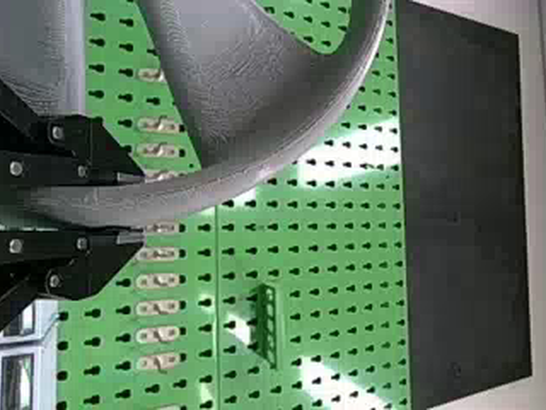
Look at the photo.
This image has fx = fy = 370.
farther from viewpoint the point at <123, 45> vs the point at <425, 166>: the point at <425, 166>
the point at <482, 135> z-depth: 1161 mm
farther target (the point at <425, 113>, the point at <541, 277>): the point at <541, 277>
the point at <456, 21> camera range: 1143 mm
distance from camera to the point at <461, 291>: 1084 mm
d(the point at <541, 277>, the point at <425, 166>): 646 mm
